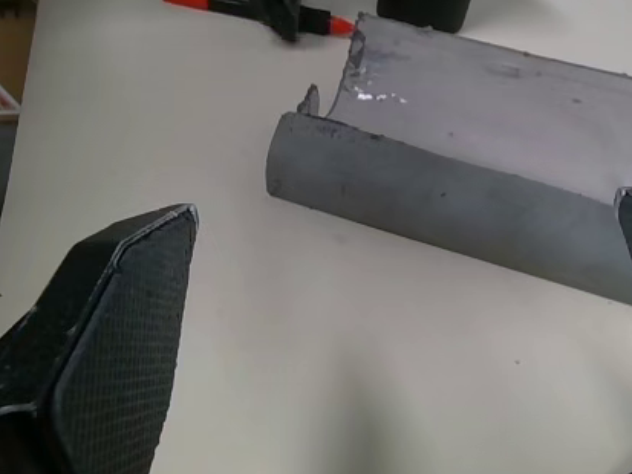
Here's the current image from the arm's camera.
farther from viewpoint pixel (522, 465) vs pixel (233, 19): Pixel (233, 19)
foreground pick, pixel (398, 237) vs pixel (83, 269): Pixel (83, 269)
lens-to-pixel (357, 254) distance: 9.0 inches
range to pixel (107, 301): 2.7 inches
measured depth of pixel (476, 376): 7.6 inches
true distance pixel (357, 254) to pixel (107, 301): 6.5 inches
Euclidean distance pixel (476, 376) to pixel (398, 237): 2.6 inches
